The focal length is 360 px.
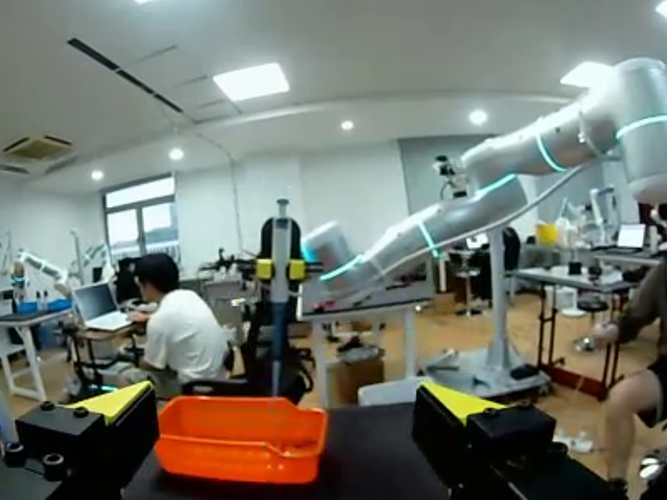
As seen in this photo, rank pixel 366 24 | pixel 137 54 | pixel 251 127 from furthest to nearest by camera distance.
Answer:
pixel 251 127 > pixel 366 24 > pixel 137 54

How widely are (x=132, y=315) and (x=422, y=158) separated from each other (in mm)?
4701

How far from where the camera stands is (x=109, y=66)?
2003 mm

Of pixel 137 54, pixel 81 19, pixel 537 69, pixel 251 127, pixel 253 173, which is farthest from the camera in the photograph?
pixel 253 173

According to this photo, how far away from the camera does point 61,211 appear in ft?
14.823

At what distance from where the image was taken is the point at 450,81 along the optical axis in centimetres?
341.1

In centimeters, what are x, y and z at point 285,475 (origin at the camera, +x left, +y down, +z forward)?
(6.2, 33.8, 45.1)

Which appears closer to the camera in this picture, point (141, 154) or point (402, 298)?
point (402, 298)

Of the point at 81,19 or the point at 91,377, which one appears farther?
the point at 91,377

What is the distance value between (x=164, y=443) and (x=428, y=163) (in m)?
5.489

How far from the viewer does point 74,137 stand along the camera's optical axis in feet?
10.087

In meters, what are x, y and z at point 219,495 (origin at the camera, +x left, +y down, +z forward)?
(0.157, 0.370, 0.419)

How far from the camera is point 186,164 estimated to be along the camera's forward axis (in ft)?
16.472

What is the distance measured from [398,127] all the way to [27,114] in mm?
4529

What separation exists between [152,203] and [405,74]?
4.351m

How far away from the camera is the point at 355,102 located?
12.146 feet

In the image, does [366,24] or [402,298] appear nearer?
[402,298]

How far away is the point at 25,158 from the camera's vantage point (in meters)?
3.020

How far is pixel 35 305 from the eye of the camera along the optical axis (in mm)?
2522

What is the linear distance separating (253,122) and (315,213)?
186.5 centimetres

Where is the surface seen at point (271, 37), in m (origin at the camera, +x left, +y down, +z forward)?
(0.411, -1.600, 2.296)

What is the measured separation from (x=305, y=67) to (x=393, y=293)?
84.47 inches

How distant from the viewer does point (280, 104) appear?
367.7 cm
